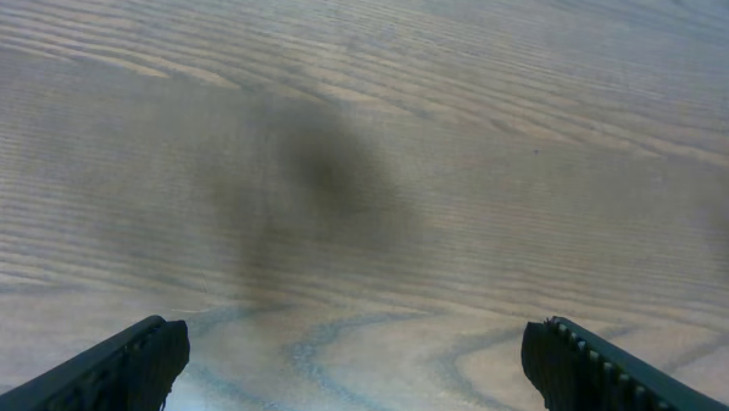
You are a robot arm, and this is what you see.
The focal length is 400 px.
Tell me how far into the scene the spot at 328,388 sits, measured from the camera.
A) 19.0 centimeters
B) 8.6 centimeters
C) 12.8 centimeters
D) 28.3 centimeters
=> D
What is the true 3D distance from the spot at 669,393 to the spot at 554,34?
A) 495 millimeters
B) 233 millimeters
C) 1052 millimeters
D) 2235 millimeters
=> A
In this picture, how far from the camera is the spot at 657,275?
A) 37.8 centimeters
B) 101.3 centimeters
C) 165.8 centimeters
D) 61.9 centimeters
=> A
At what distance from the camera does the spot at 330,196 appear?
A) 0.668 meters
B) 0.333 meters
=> B
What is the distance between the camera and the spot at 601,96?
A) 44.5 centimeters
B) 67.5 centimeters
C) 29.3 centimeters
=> A
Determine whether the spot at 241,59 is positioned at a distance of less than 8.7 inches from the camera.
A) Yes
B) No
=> B
